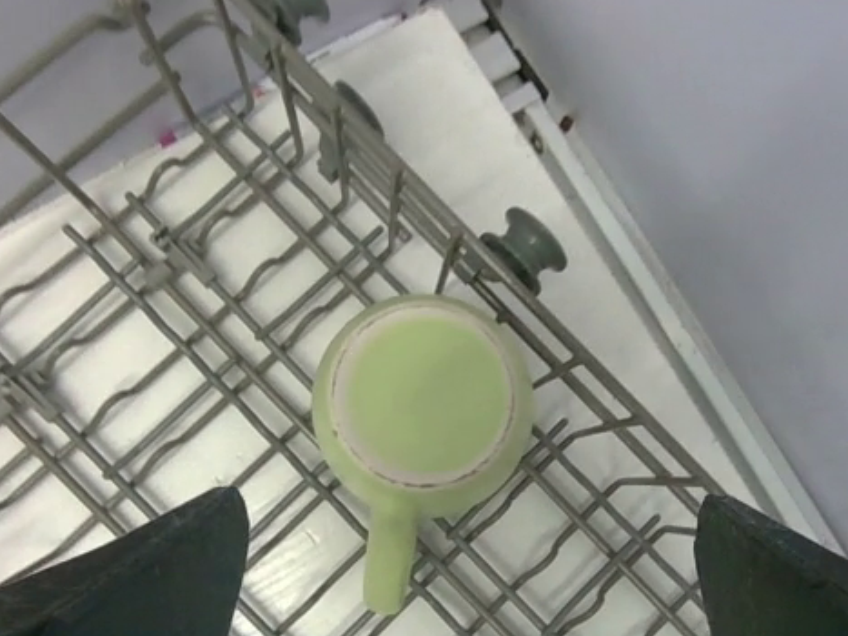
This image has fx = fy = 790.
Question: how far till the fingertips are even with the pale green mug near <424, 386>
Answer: 75 mm.

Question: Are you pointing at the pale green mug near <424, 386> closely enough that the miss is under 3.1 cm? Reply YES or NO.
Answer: NO.

